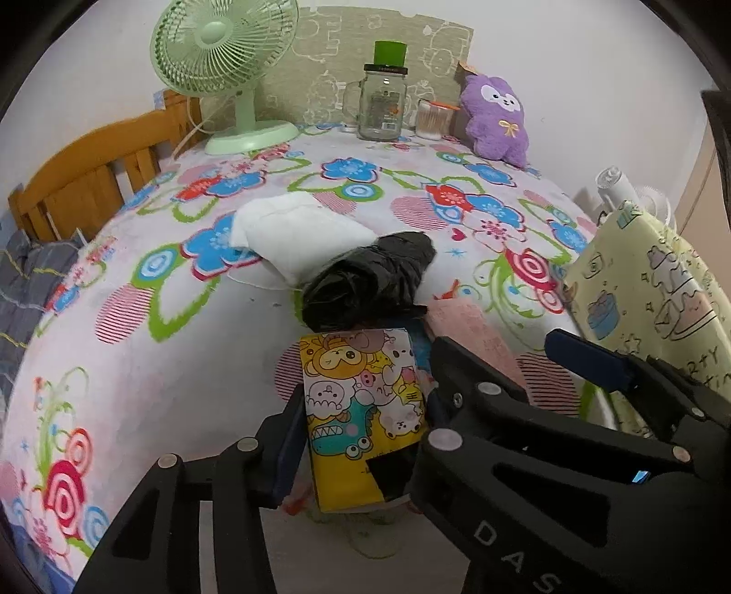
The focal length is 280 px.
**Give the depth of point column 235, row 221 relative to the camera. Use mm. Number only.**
184

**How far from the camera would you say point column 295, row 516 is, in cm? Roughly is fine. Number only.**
9

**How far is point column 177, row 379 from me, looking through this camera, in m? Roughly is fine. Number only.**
0.13

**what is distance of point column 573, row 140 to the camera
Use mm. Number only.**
487

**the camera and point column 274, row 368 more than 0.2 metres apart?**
no

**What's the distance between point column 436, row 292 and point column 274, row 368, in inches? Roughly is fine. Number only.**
4

